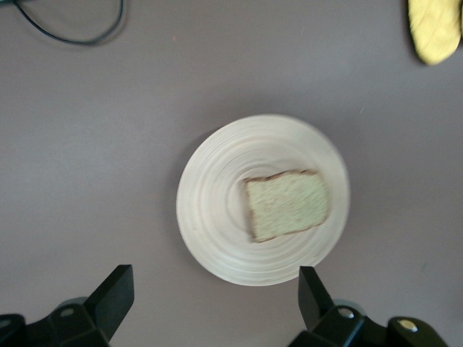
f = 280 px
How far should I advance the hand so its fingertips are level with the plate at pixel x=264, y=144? 33.0 cm
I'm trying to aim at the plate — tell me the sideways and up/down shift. 6.3 cm to the right, 8.8 cm up
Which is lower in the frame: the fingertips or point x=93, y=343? point x=93, y=343
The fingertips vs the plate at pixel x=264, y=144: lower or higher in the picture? lower
